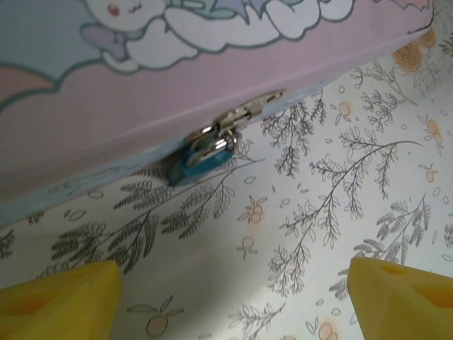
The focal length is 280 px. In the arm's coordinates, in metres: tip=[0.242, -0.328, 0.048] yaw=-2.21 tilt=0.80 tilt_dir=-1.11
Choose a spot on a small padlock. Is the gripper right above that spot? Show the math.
Small padlock: at (209, 151)
Where the gripper would land: (203, 264)
Error right in the picture ≈ -0.011 m (measured parallel to the ground, though from here the point appears right of the landing spot)
Error up in the picture ≈ 0.039 m
Picture right, in the arm's axes = (cos(yaw), sin(yaw)) = (cos(-2.21), sin(-2.21)) = (-0.597, -0.803)
Picture up, in the arm's axes = (-sin(yaw), cos(yaw)) = (0.803, -0.597)
Move = error right × picture right + error up × picture up = -0.011 × (-0.597, -0.803) + 0.039 × (0.803, -0.597) = (0.038, -0.014) m
New position = tip + move = (0.242, -0.328) + (0.038, -0.014) = (0.280, -0.342) m
Distance to move = √(0.038² + (-0.014)²) = 0.040 m
Lined up (within 0.02 m)? 0.040 ≥ 0.02, so no
